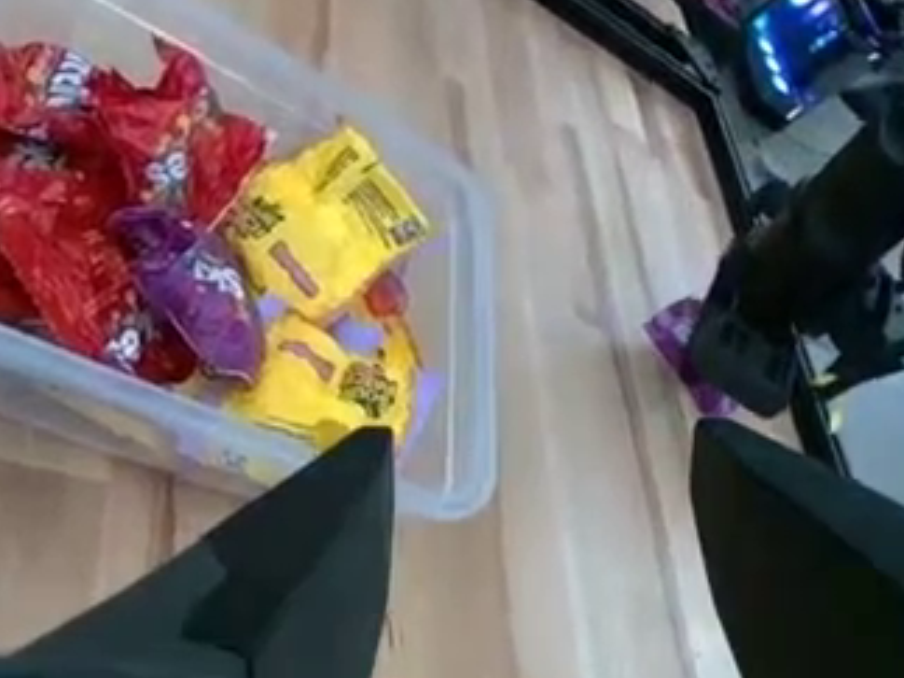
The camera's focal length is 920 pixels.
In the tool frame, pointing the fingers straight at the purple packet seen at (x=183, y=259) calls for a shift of 0.100 metres to the left and 0.030 metres down.
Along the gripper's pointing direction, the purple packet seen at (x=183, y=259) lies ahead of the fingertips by 0.177 metres.
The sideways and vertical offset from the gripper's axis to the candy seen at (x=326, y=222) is 0.066 metres to the left and 0.037 metres down.
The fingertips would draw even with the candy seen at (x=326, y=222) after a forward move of 0.248 metres.
